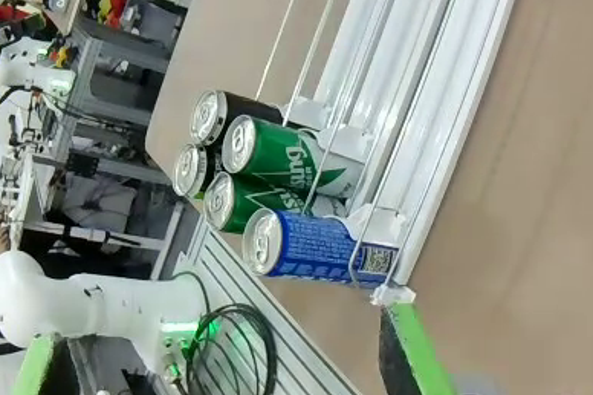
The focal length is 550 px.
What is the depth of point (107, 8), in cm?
438.2
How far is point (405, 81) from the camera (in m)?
0.513
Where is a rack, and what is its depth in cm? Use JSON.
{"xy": [392, 104], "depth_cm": 52.4}
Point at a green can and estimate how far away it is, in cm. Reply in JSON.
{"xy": [231, 199], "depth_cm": 47.2}
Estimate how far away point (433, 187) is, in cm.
46.1
